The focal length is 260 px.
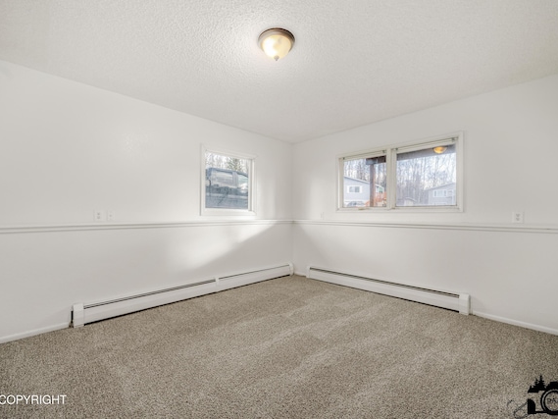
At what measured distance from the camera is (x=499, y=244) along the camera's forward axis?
273 centimetres

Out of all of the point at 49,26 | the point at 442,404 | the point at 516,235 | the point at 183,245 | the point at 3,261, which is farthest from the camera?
the point at 183,245

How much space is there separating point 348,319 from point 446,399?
1179mm

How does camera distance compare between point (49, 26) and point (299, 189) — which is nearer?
point (49, 26)

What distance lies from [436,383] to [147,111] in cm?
366

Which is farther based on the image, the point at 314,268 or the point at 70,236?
the point at 314,268

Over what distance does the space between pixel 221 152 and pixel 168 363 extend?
109 inches

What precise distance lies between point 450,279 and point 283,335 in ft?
6.78

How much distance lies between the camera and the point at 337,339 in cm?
226

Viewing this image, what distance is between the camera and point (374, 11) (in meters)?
1.72

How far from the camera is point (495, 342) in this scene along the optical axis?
2.23 metres

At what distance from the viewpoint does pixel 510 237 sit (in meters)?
2.67

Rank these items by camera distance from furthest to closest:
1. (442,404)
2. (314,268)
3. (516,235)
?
(314,268) > (516,235) > (442,404)

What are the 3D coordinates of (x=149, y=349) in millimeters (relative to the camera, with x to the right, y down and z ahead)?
(-1021, 1104, 2042)

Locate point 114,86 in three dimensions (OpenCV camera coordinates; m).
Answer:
(-1.71, -1.27, 2.67)

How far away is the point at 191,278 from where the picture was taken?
3.39 metres

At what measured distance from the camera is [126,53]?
83.7 inches

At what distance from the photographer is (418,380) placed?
67.4 inches

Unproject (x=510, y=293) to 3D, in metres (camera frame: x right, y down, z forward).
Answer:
(2.29, 0.84, 2.66)

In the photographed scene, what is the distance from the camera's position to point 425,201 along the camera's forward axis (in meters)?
3.38

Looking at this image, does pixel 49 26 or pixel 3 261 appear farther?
pixel 3 261

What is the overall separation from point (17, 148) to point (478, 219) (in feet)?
14.9

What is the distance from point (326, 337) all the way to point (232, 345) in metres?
0.80
